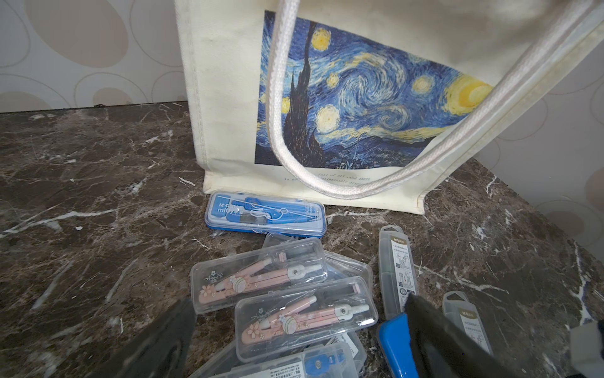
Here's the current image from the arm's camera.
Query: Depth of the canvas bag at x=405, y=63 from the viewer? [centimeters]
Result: Roughly 19.6 cm.
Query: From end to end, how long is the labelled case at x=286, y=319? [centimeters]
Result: Roughly 13.8 cm.
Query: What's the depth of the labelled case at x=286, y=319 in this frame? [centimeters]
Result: Roughly 19.2 cm.
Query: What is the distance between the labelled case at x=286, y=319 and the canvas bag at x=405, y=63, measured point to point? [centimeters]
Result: Roughly 24.6 cm.
